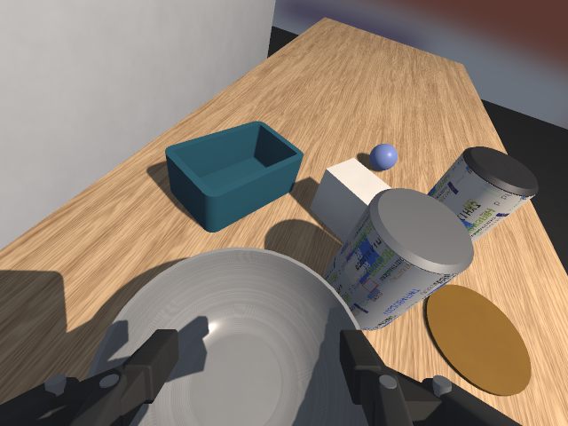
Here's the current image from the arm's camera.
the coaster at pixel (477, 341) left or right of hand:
right
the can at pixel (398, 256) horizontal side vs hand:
right
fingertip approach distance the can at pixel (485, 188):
12.7 cm
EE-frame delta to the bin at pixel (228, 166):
left: 6.2 cm, then up: 8.3 cm, then forward: 24.5 cm
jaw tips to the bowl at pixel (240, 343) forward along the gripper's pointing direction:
9.5 cm
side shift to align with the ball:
right: 15.2 cm
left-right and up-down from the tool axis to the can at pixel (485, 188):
right: 17.8 cm, then up: 5.8 cm
